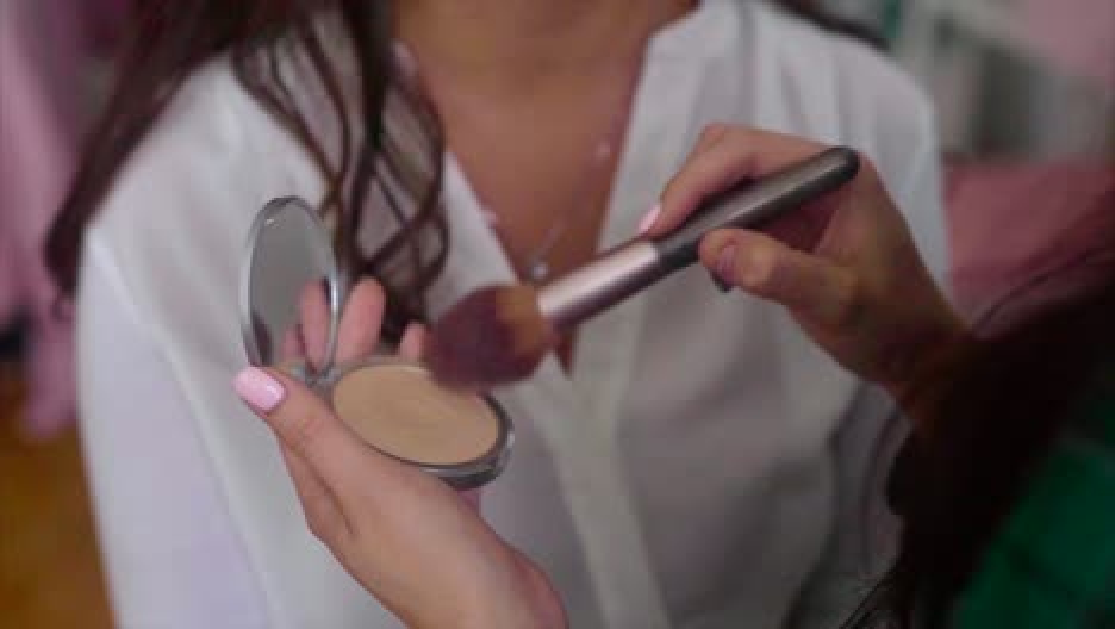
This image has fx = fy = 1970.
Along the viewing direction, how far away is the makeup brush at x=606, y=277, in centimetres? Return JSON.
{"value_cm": 70.9}
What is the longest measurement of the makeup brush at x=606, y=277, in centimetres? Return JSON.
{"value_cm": 16.9}
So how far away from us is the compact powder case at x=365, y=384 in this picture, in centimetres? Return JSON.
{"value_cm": 70.3}
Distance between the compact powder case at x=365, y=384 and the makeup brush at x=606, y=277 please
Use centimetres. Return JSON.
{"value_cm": 9.4}
